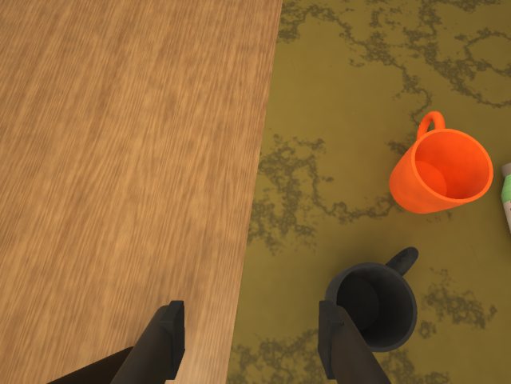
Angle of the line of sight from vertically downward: 18°
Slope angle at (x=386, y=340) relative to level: 88°
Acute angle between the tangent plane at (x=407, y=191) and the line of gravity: 5°
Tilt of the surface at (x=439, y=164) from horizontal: 81°
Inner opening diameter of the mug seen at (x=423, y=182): 3 inches
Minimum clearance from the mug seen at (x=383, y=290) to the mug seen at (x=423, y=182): 2 inches
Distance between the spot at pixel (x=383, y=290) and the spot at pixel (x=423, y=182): 5 inches
